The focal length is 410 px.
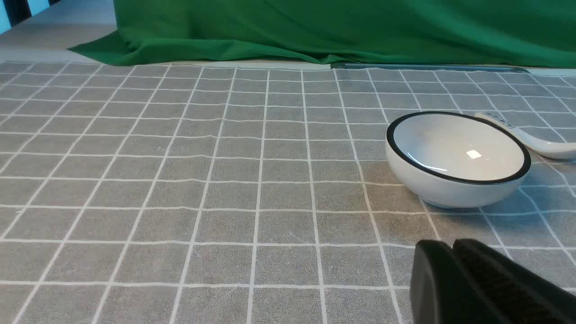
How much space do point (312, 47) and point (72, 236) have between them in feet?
1.42

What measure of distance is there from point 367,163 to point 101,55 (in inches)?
17.05

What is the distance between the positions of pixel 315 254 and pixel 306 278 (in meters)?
0.02

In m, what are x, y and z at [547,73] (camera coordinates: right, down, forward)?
(0.387, -0.140, 0.610)

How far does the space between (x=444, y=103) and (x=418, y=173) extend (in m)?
0.24

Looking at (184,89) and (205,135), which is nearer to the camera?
(205,135)

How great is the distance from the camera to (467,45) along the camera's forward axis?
2.001ft

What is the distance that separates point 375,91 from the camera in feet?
1.76

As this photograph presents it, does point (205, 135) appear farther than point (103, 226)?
Yes

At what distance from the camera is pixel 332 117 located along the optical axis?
0.48m

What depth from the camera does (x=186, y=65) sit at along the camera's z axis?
587mm

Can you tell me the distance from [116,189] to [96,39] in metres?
0.40

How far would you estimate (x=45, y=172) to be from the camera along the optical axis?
37.3 cm

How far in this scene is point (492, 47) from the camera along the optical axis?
609mm

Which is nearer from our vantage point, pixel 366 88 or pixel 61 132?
pixel 61 132

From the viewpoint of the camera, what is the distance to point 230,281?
0.28m

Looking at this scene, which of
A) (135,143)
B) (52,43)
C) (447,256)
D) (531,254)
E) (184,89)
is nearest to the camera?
(447,256)

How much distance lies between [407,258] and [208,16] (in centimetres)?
45.8

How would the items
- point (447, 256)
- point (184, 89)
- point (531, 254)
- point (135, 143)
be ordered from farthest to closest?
point (184, 89) > point (135, 143) > point (531, 254) > point (447, 256)

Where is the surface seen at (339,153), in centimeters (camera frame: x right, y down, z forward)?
(5.2, -1.4, 41.5)

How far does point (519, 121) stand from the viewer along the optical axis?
1.586 feet

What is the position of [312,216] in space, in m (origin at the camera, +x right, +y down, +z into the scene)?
(0.019, 0.041, 0.336)

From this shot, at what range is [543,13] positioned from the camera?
59.4 cm
